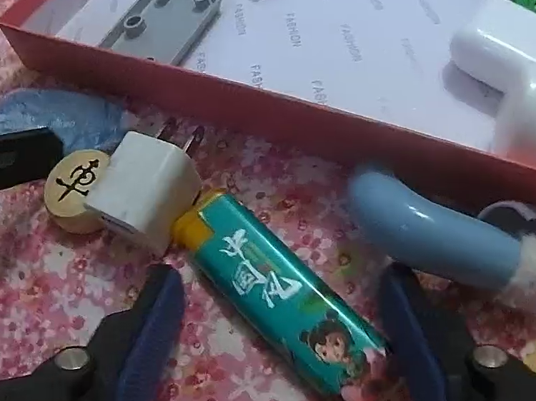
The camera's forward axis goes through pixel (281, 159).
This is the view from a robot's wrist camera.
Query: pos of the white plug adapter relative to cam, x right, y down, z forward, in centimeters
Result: -3.9, 0.9, 12.3
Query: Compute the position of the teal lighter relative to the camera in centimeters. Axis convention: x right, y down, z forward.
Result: 0.0, 3.7, 11.5
